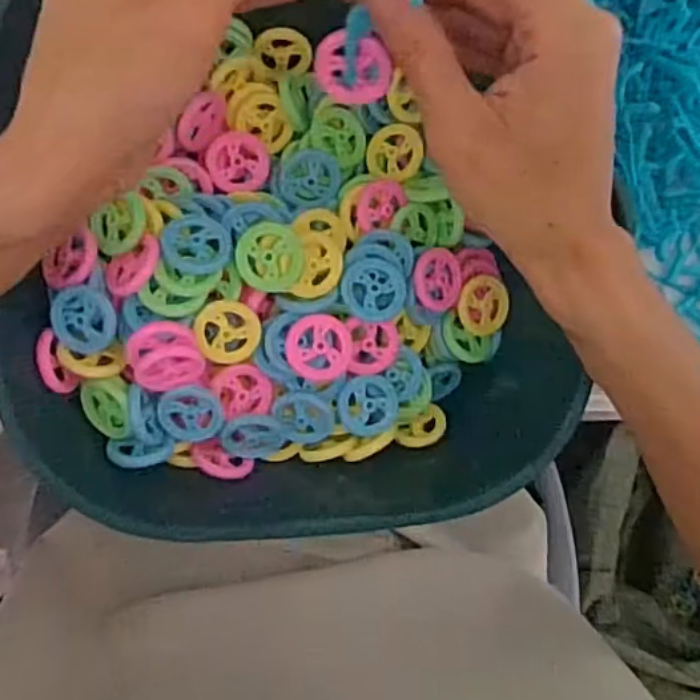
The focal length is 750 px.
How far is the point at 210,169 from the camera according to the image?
35.3 centimetres

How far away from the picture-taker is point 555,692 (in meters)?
0.38

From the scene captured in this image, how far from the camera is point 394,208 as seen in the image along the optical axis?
1.173 feet

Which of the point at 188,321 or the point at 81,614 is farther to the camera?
the point at 81,614

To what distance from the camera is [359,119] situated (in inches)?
14.71

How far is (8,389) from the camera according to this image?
29.6 centimetres

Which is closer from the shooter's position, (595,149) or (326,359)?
(595,149)

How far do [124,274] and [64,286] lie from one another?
2.5 cm

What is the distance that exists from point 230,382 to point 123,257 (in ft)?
0.24

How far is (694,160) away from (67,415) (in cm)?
33.7

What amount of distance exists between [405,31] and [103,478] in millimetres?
213

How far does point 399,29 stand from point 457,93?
2.8 cm

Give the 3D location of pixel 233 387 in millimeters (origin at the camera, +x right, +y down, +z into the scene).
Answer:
(-53, 17, 340)

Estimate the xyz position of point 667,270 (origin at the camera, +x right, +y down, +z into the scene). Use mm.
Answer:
(178, -44, 418)

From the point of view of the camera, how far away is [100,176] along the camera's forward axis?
0.24 m

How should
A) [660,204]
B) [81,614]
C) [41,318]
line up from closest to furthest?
1. [41,318]
2. [660,204]
3. [81,614]

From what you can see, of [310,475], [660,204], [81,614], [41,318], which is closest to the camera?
[41,318]

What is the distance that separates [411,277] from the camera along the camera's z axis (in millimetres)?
347

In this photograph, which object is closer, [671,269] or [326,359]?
[326,359]

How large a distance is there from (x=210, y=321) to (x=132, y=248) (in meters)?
0.05

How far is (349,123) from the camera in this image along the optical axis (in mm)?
371

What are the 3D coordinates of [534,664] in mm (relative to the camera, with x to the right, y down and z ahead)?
(97, 165, 391)

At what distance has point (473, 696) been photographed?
39.5 centimetres
